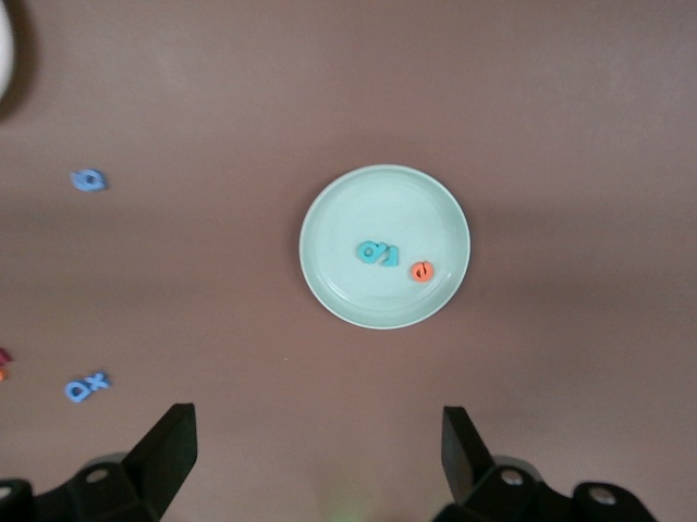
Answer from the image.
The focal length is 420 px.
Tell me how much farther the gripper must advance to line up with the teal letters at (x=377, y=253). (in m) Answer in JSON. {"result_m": 0.350}
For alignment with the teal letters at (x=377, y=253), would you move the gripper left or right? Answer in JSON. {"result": "right"}
